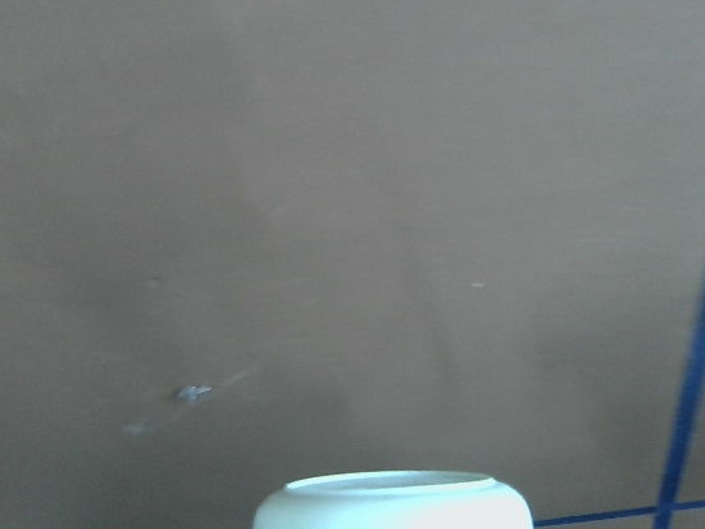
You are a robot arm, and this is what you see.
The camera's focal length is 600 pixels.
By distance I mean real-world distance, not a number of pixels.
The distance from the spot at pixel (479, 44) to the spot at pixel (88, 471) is 27.7 centimeters.
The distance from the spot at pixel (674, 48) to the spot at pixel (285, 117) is 10.3 centimeters.
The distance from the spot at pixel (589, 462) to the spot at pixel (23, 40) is 29.7 centimeters.
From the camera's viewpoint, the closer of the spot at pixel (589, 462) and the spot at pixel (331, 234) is the spot at pixel (331, 234).
